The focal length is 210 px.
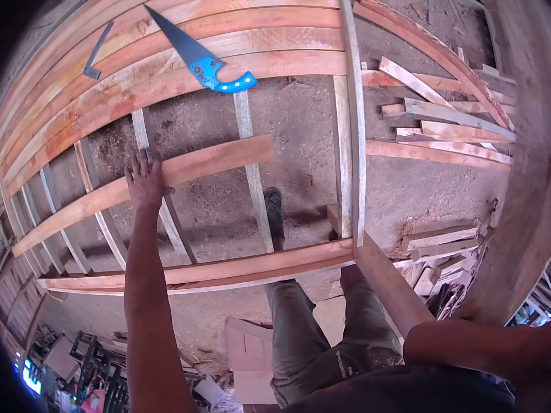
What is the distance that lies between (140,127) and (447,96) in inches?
54.92

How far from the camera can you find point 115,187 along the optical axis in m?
0.52

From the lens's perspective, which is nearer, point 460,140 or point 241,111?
point 241,111

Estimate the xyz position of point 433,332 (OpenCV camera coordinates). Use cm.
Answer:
(20.6, 17.0, 18.4)

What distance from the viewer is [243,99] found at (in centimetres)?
49.7

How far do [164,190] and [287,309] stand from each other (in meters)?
0.49

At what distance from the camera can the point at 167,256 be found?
102.8cm

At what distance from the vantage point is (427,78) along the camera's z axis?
0.71m

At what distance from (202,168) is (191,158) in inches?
1.62

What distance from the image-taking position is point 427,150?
2.965ft

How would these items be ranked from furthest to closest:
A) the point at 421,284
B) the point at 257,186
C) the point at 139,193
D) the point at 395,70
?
the point at 421,284 > the point at 395,70 > the point at 257,186 > the point at 139,193

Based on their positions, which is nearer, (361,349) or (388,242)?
(361,349)

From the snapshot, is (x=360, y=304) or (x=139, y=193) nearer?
(x=139, y=193)

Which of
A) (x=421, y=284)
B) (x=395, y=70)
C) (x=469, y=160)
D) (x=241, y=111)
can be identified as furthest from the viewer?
(x=421, y=284)

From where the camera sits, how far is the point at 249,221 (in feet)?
3.37

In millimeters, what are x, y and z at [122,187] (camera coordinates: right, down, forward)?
(-466, -59, 516)

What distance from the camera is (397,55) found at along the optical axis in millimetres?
686

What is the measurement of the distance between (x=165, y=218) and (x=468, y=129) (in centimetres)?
160.2

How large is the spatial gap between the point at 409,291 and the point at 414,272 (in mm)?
1088

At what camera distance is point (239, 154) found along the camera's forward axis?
539 millimetres

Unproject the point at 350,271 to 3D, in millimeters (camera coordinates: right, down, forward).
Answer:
(306, 268, 802)

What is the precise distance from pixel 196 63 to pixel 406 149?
1.00 m

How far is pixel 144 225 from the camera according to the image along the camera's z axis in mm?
389
